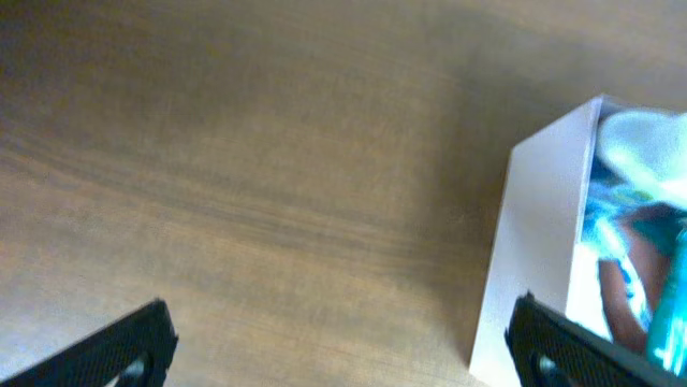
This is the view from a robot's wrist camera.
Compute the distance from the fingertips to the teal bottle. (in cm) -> 28
